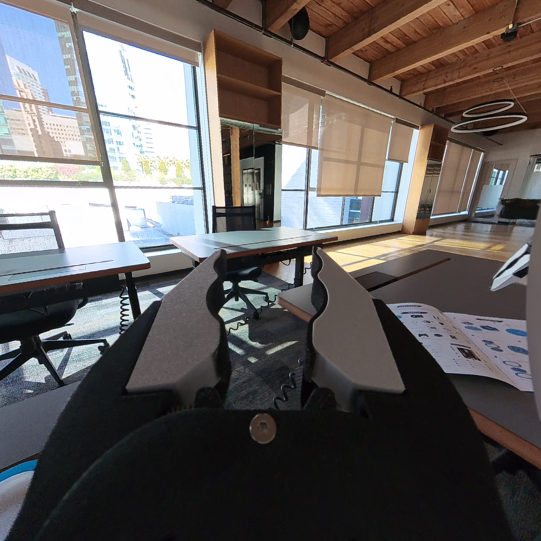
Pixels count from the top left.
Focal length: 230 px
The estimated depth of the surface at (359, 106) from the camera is 4.52 meters.
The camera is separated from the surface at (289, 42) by 2.84 meters.
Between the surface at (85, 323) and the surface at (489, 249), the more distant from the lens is the surface at (489, 249).
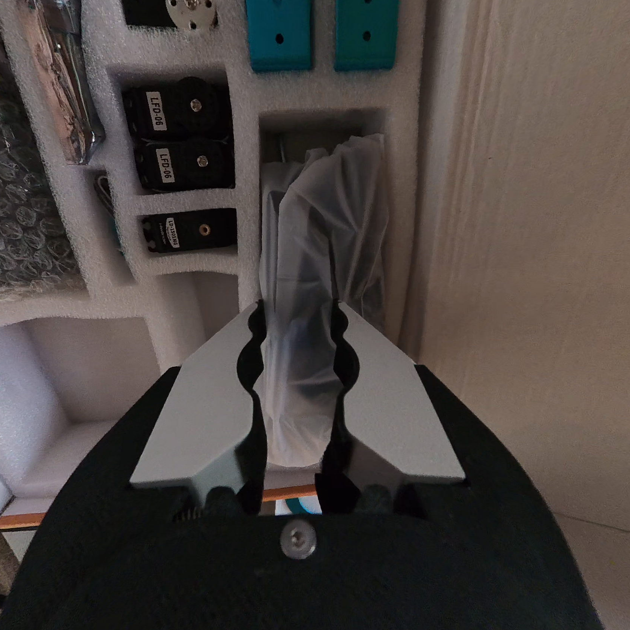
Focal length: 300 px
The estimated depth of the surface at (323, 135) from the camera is 0.16 meters.
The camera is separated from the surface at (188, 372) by 0.09 meters.
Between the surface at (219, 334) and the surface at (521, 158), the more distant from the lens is the surface at (521, 158).
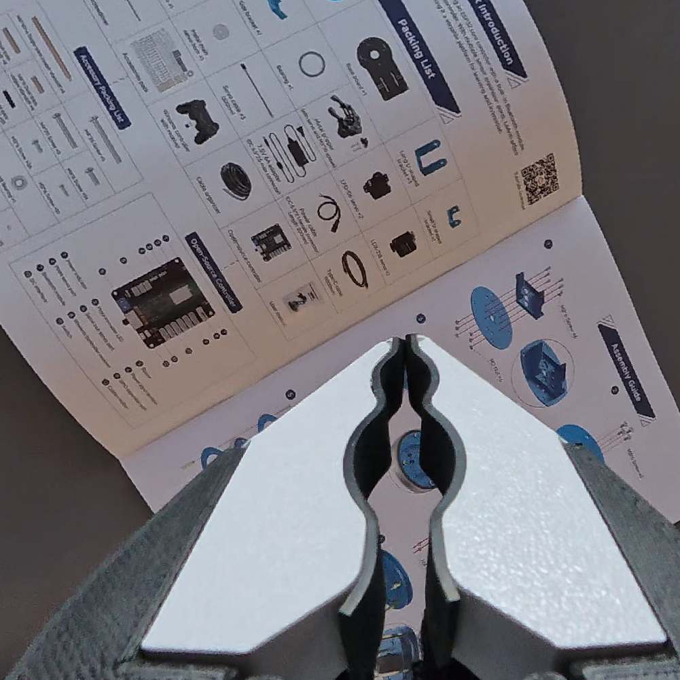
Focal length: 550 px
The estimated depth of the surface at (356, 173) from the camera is 0.27 meters.
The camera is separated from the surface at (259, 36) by 0.28 meters.
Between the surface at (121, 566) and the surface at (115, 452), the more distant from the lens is the surface at (115, 452).
